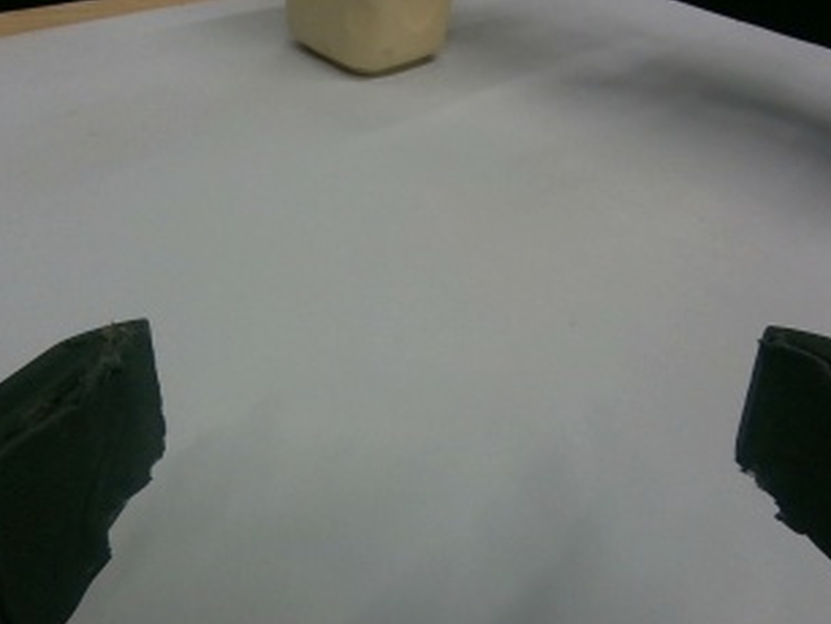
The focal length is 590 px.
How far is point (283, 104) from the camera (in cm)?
31.8
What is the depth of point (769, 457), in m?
0.079
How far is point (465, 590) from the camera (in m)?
0.145
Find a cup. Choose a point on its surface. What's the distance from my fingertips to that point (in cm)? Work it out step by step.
Where the fingertips would meet: at (444, 362), depth ≈ 11.4 cm
Cup: at (367, 31), depth ≈ 33.0 cm
Forward = object depth - fingertip depth = 33.0 - 11.4 = 21.6 cm
Right of the fingertips ≈ -2.4 cm
Down from the fingertips ≈ -17.2 cm
Total distance = √(forward² + right² + down²) = √(21.6² + (-2.4)² + (-17.2)²) = 27.7 cm
